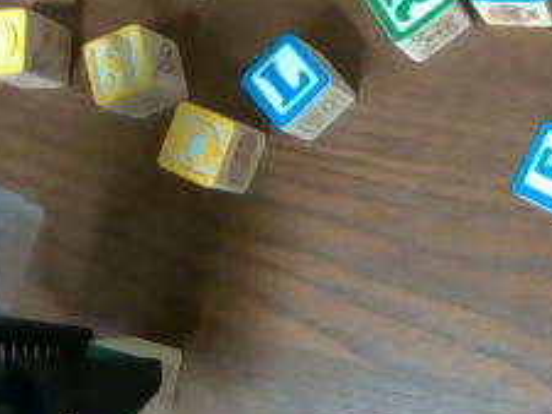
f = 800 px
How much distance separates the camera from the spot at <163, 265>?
Close to 39.5 centimetres.

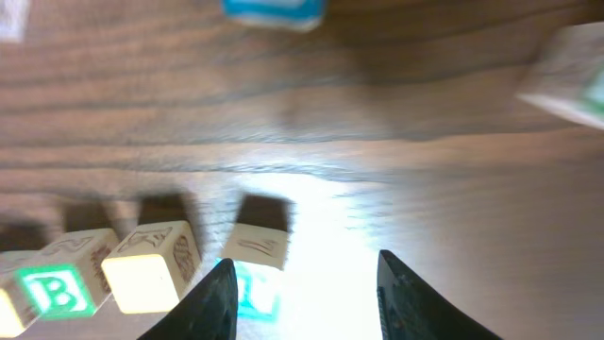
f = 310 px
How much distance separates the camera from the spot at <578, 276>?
Close to 15.8 centimetres.

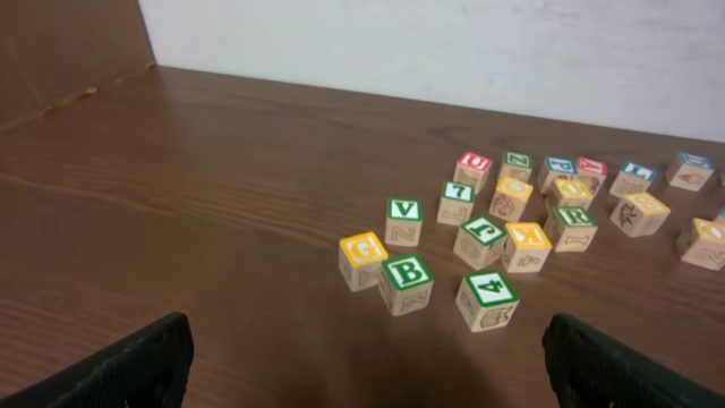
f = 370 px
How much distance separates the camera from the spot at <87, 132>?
Close to 46.5 centimetres.

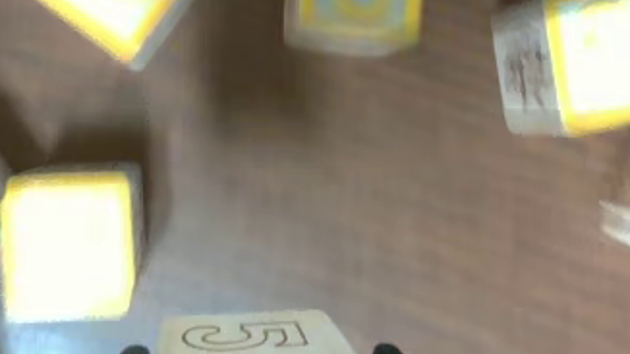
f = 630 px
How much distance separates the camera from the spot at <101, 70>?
Close to 17.3 centimetres.

